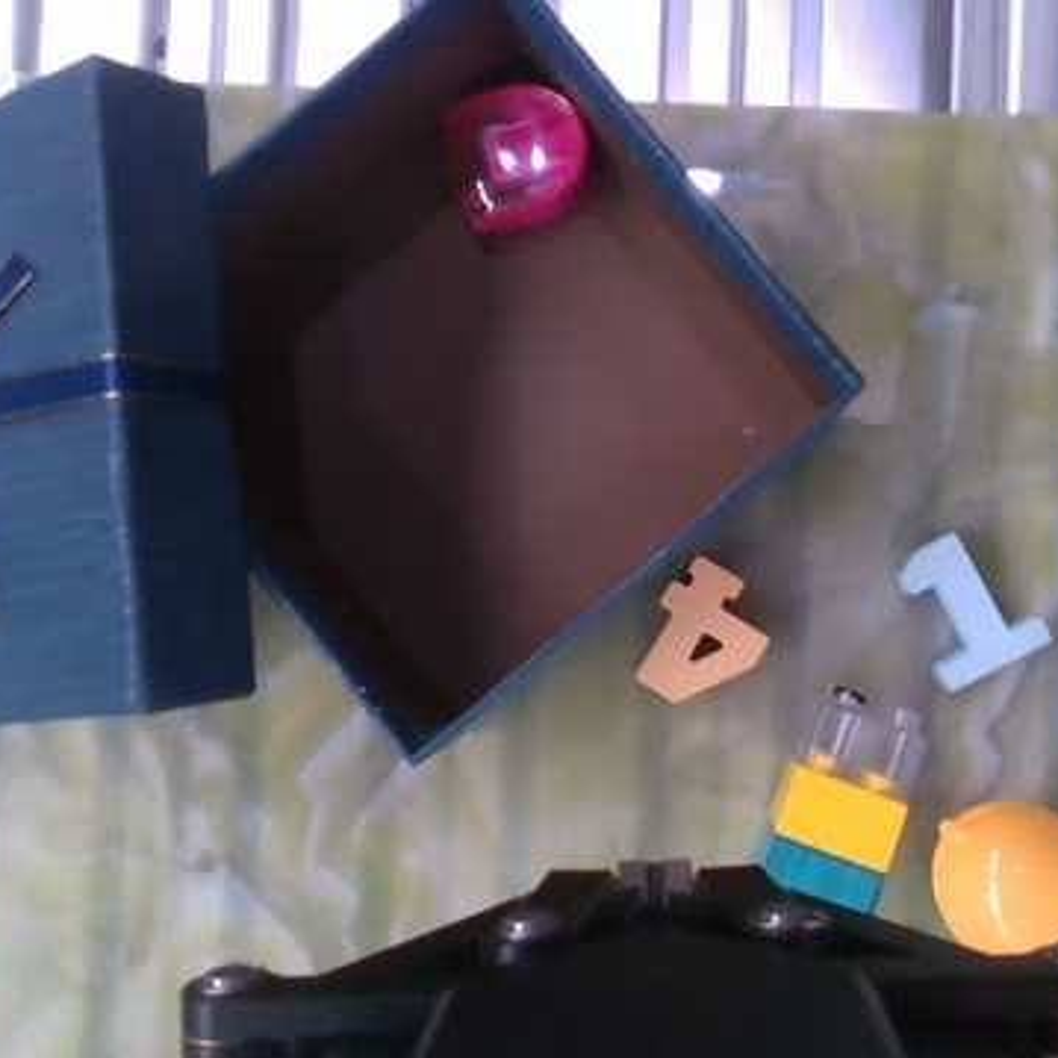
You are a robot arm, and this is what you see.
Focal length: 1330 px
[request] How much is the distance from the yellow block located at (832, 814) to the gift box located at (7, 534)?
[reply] approx. 8.6 in
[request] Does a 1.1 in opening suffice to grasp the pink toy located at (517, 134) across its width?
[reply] no
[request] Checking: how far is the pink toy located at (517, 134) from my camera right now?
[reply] approx. 15.0 in
